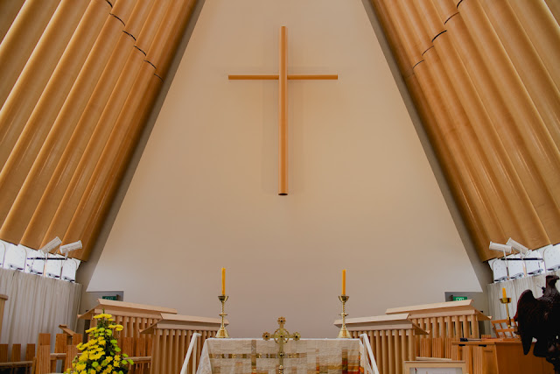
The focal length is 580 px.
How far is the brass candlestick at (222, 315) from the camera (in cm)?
448.8
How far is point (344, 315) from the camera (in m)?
4.637
